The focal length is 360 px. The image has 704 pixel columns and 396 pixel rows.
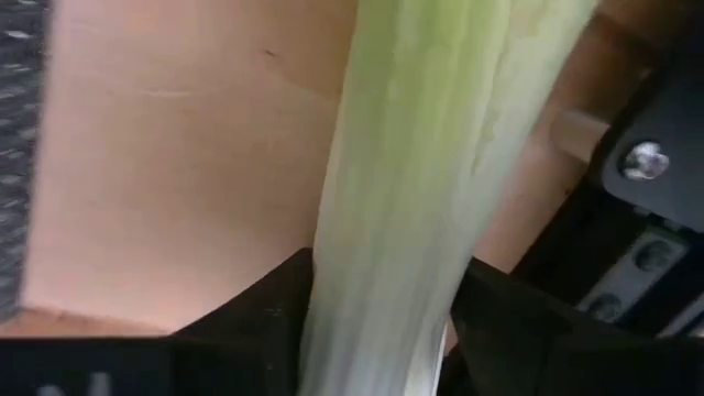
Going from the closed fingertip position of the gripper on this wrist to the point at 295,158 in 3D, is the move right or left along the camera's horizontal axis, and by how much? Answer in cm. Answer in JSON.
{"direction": "left", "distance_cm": 2.5}

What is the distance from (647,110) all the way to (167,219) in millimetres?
124

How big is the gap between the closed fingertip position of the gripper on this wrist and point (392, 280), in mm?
27

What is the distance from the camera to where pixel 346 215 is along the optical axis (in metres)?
0.081

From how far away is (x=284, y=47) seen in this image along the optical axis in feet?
0.266

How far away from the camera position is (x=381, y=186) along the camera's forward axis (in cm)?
7.6

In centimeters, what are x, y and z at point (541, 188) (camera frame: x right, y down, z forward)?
(6.2, -0.4, 11.5)

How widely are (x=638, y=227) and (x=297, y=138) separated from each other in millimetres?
99

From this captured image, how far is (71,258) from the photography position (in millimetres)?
99

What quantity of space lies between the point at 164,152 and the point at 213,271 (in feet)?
0.127

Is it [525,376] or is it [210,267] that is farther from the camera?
[210,267]

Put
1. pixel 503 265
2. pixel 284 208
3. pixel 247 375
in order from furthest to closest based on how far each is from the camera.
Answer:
pixel 503 265 > pixel 284 208 > pixel 247 375

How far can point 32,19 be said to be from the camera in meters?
0.072

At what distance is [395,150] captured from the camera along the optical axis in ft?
0.239

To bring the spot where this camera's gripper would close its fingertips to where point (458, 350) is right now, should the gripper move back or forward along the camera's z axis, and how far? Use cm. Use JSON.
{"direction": "forward", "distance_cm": 3.0}

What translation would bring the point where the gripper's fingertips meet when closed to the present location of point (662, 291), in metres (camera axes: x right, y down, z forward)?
(0.095, 0.012, 0.011)

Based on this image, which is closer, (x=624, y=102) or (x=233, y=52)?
(x=233, y=52)

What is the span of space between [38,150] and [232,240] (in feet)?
0.165

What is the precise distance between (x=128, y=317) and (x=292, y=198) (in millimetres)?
66

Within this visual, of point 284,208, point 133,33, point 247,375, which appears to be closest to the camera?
point 247,375

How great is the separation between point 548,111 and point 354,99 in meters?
0.065

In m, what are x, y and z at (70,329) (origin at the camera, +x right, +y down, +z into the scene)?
(-0.087, 0.040, 0.110)

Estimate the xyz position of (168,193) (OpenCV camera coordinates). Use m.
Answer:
(-0.048, -0.002, 0.094)

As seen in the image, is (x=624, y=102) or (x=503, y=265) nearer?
(x=624, y=102)

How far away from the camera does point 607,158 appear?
0.288 feet

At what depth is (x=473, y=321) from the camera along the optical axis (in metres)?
0.087

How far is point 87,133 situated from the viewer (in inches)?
3.31
